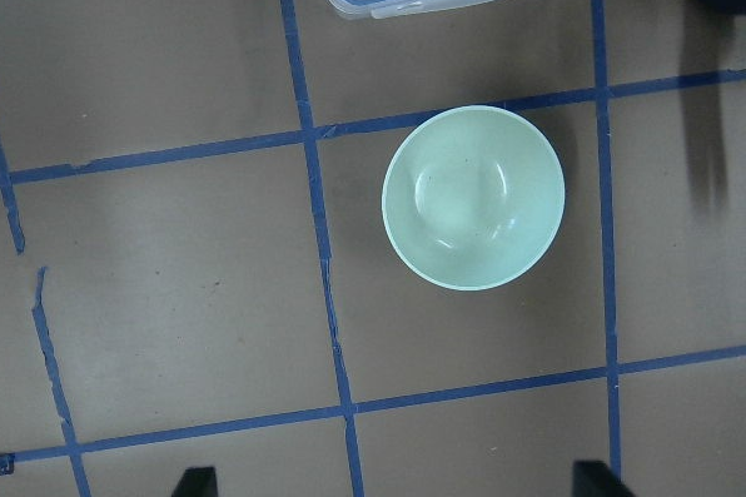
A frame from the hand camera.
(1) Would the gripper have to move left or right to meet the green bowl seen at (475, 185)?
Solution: right
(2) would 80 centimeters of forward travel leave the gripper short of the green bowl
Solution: no
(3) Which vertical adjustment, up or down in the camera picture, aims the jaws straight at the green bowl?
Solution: up
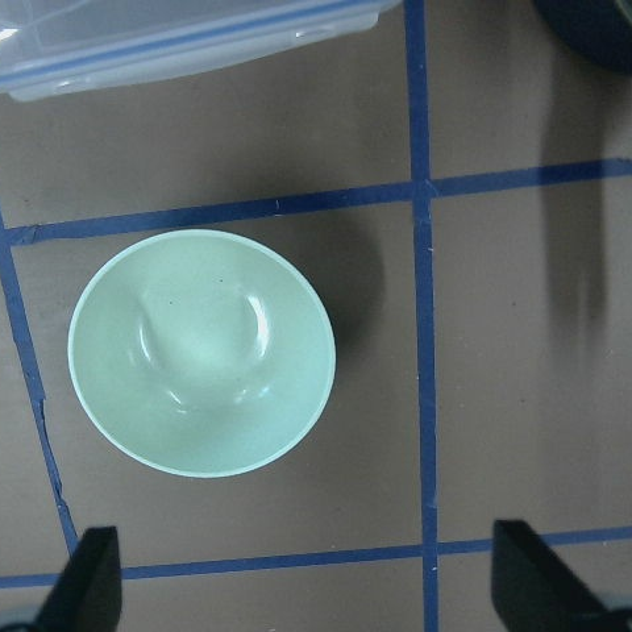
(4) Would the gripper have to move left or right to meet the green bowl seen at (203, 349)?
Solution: left
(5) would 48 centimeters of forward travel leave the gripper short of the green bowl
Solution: no
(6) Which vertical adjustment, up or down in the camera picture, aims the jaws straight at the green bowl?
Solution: up
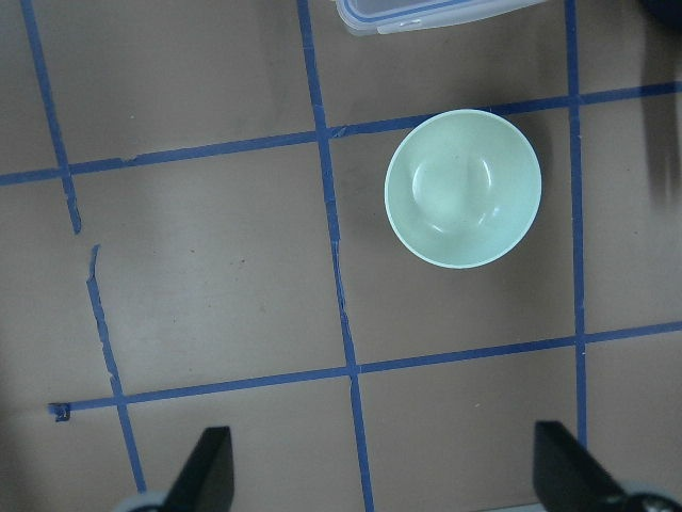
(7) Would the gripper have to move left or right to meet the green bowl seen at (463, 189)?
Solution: right
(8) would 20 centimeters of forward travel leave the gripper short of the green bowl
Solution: yes
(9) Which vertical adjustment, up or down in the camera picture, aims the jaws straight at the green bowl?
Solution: up
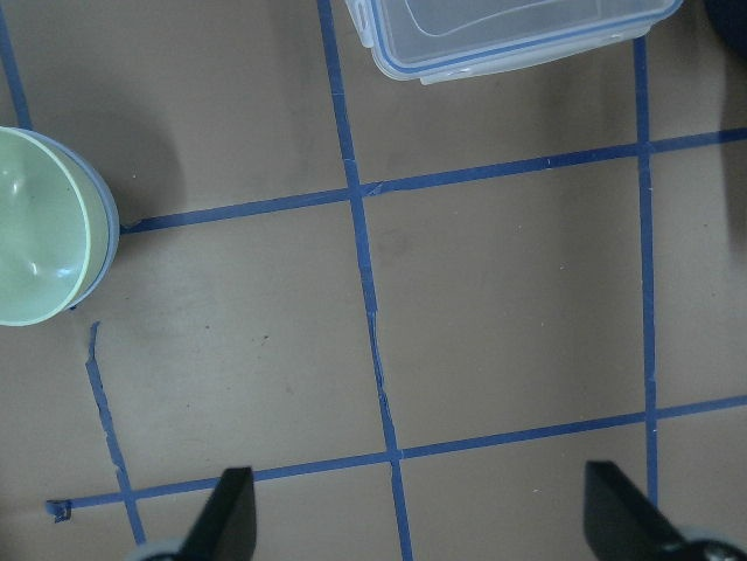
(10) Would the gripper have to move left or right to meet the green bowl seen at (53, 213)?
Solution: left
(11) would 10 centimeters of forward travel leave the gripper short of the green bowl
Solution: yes
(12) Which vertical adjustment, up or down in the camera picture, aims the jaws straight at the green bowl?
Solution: up
